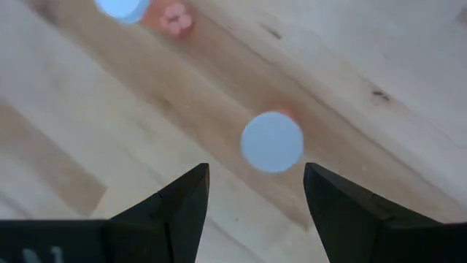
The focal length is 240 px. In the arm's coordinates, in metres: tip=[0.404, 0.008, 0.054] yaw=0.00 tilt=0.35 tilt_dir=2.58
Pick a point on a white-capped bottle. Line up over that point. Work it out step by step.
White-capped bottle: at (271, 142)
Spot straight below the gripper: (259, 171)
Error right in the picture ~ 0.005 m
Error up in the picture ~ 0.015 m
Picture right, in the arm's axes = (cos(yaw), sin(yaw)) = (cos(0.00), sin(0.00)) = (1.000, 0.000)
Picture up, in the arm's axes = (-sin(yaw), cos(yaw)) = (0.000, 1.000)
Move = error right * picture right + error up * picture up = 0.005 * (1.000, 0.000) + 0.015 * (0.000, 1.000) = (0.005, 0.015) m
Goal = tip + move = (0.404, 0.008) + (0.005, 0.015) = (0.409, 0.023) m
Distance to move = sqrt(0.005**2 + 0.015**2) = 0.016 m
Lined up before the move (within 0.02 m)? 0.016 < 0.02, so yes
